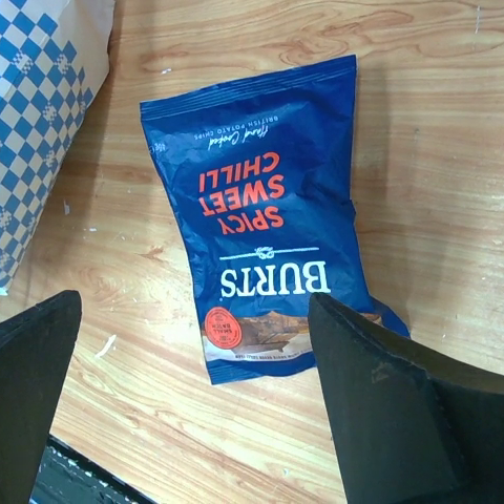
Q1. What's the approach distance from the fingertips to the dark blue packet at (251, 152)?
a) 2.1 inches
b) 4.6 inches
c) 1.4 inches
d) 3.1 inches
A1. b

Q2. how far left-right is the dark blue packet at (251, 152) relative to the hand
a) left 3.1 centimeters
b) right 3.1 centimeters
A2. b

